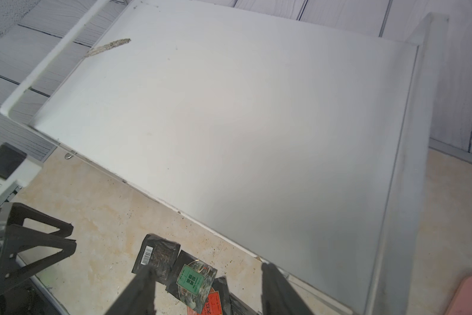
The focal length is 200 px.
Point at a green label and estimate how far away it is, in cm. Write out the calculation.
Position in the image: (190, 279)
Edges: (180, 273), (200, 286)
Size in pixels = √((200 − 180)² + (286 − 273)²) = 24 px
Physical size ≈ 4.8 cm
Depth = focal length × physical size ÷ size in pixels = 200 × 4.8 ÷ 24 = 40.0 cm
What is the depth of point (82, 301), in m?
0.432
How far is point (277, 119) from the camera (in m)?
0.154
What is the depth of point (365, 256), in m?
0.114
